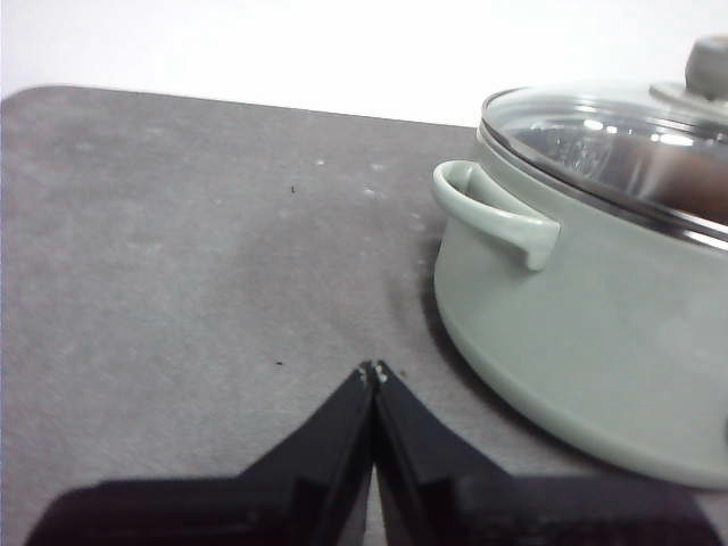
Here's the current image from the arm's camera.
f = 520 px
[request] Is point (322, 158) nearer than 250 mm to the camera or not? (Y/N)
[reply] N
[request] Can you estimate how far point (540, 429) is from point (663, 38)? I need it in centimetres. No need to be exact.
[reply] approximately 73 cm
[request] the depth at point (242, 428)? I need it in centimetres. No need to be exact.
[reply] approximately 26 cm
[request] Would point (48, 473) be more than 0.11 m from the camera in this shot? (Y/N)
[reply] Y
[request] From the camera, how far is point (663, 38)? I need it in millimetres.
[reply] approximately 765 mm
